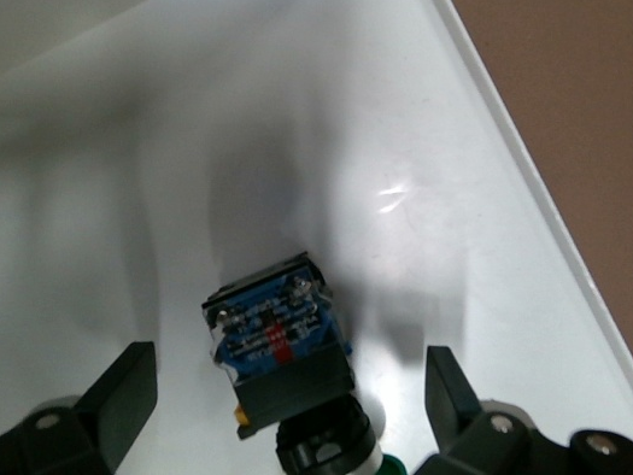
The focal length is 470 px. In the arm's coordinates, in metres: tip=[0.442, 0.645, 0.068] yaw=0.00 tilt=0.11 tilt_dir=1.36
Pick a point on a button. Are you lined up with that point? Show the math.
Button: at (281, 349)
Where the gripper would land: (295, 357)
Offset right in the picture ≈ -0.003 m
Offset up in the picture ≈ 0.015 m
Picture right, in the arm's axes = (cos(yaw), sin(yaw)) = (cos(0.00), sin(0.00)) = (1.000, 0.000)
Picture up, in the arm's axes = (-sin(yaw), cos(yaw)) = (0.000, 1.000)
Move = offset right * picture right + offset up * picture up = -0.003 * (1.000, 0.000) + 0.015 * (0.000, 1.000) = (-0.003, 0.015) m
Goal = tip + move = (0.442, 0.645) + (-0.003, 0.015) = (0.439, 0.660) m
Length of the move = sqrt((-0.003)^2 + 0.015^2) = 0.015 m
Lined up (within 0.02 m)? 0.015 < 0.02, so yes
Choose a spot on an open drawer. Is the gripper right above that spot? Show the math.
Open drawer: at (118, 174)
Where the gripper would land: (295, 357)
Offset right in the picture ≈ -0.059 m
Offset up in the picture ≈ 0.065 m
Picture right, in the arm's axes = (cos(yaw), sin(yaw)) = (cos(0.00), sin(0.00)) = (1.000, 0.000)
Picture up, in the arm's axes = (-sin(yaw), cos(yaw)) = (0.000, 1.000)
Move = offset right * picture right + offset up * picture up = -0.059 * (1.000, 0.000) + 0.065 * (0.000, 1.000) = (-0.059, 0.065) m
Goal = tip + move = (0.442, 0.645) + (-0.059, 0.065) = (0.383, 0.710) m
Length of the move = sqrt((-0.059)^2 + 0.065^2) = 0.088 m
Lined up (within 0.02 m)? 0.088 >= 0.02, so no
